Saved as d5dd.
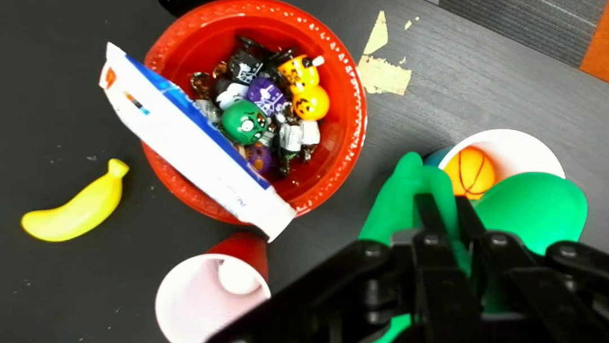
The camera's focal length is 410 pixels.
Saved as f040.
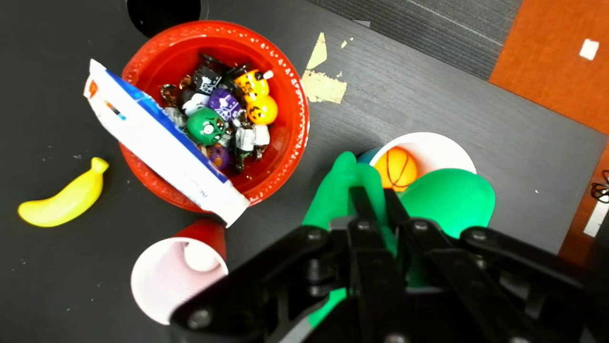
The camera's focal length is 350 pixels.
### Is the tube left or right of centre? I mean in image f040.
left

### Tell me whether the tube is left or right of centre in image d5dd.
left

